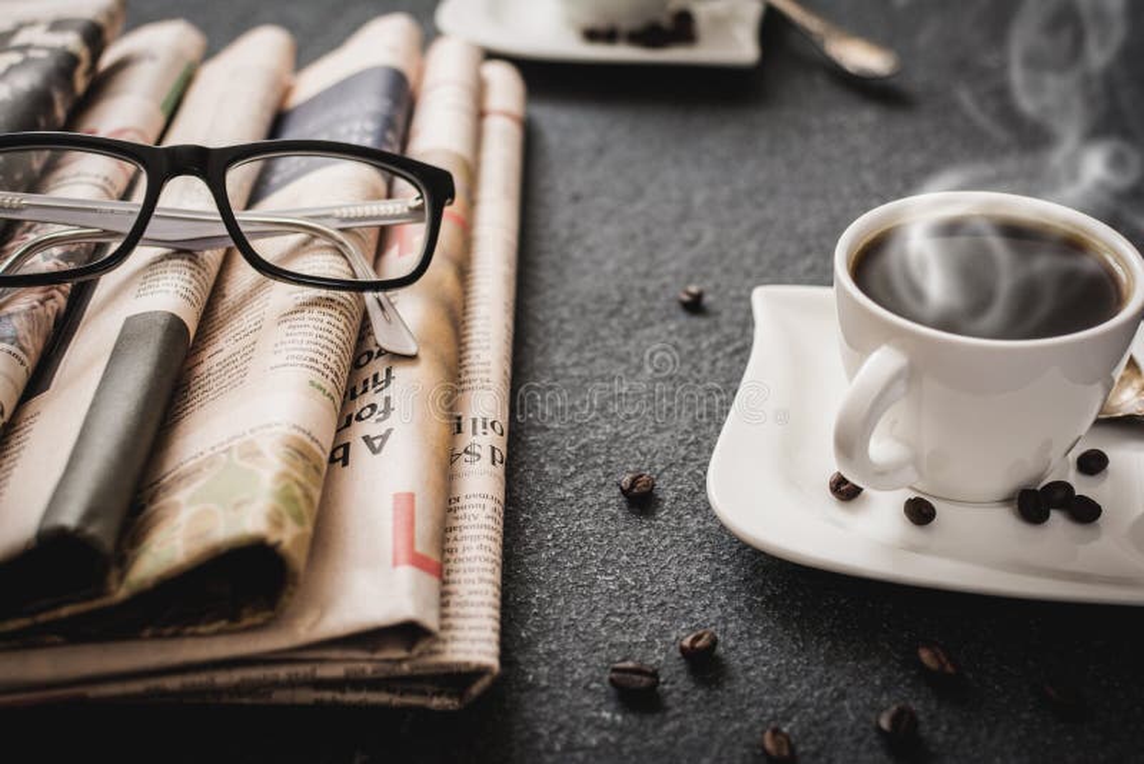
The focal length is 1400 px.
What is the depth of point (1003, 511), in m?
0.369
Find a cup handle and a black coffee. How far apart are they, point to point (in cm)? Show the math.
Cup handle: pixel (867, 417), depth ~ 34.3 cm
Black coffee: pixel (987, 276), depth ~ 38.1 cm
Difference in the image plane ~ 5.5 cm
Depth difference = 38.1 - 34.3 = 3.8 cm
Distance = sqrt(difference in the image plane**2 + depth difference**2) = sqrt(5.5**2 + 3.8**2) = 6.7 cm
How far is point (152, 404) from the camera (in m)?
0.364
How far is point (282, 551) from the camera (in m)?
0.328
